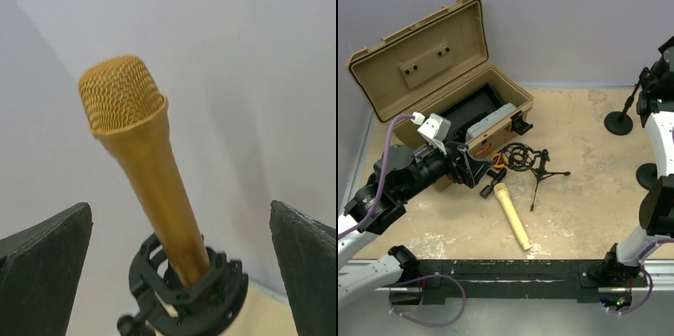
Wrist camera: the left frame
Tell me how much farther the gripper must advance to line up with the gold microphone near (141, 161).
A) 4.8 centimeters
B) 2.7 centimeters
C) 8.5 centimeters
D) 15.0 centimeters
A)
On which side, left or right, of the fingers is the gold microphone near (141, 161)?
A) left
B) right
A)
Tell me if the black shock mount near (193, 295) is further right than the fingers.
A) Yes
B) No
A)
